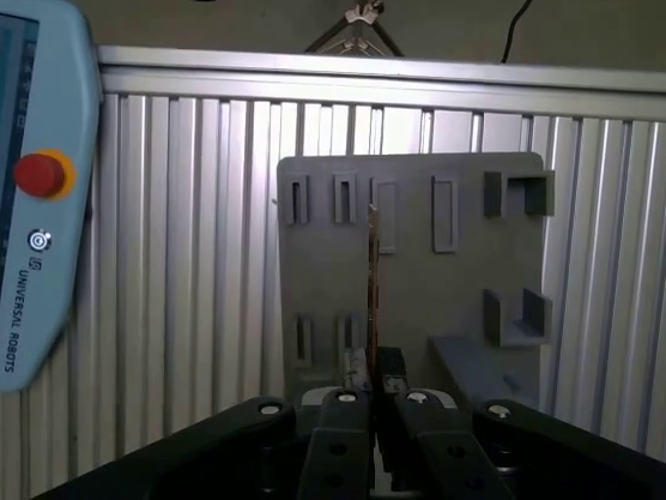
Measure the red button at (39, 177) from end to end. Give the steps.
Real size ≈ 2.9 cm
Edge pixels: (39, 155), (39, 197)
Apparent size = 197 − 155 = 42 px
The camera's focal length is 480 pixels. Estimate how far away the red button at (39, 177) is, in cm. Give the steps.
Distance from the camera = focal length × real size ÷ apparent size = 480 × 2.9 ÷ 42 = 33.1 cm
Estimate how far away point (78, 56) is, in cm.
33.2
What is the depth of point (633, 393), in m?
0.388
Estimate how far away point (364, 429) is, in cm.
10.0
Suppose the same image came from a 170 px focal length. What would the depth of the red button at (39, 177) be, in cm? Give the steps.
Distance from the camera = focal length × real size ÷ apparent size = 170 × 2.9 ÷ 42 = 11.7 cm
